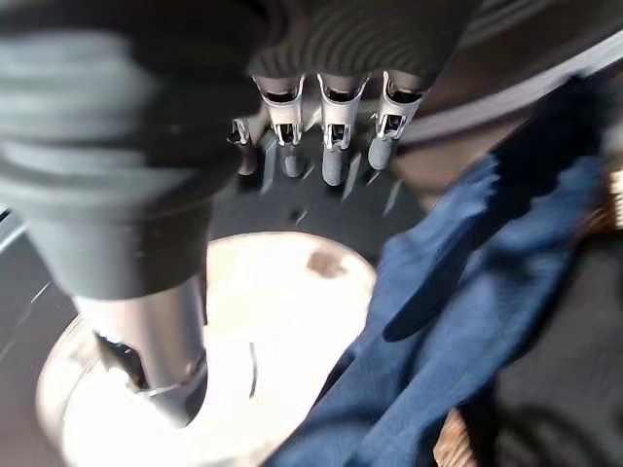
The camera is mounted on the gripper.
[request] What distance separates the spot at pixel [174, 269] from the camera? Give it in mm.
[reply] 66 millimeters.
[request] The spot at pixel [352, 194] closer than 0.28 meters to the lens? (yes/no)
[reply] Yes.
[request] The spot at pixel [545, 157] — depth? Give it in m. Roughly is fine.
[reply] 0.13 meters.
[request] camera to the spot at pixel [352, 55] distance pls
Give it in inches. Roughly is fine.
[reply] 3 inches.
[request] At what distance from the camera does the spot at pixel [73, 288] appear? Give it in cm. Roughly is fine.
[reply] 6 centimeters.
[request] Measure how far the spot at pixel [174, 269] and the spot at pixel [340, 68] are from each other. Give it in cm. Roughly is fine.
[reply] 6 centimeters.
